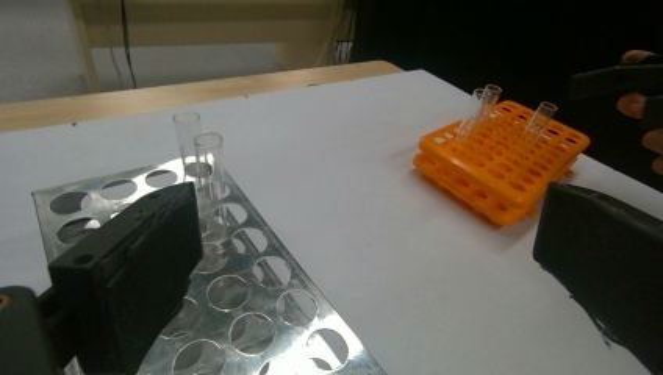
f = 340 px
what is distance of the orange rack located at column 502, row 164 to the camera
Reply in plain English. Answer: The camera is 0.353 m from the orange rack located at column 502, row 164.
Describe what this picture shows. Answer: Two black gripper fingers are over a white table holding a metal rack and an orange rack, each with clear test tubes in it.
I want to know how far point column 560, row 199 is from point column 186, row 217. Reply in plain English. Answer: I get 0.092 m.
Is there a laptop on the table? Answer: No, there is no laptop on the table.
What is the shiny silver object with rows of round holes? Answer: A metal test tube rack
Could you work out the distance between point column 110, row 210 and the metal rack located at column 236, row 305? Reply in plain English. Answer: roughly 0.090 m
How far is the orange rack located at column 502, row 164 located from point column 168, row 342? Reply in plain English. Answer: Straight line: 0.340 m.
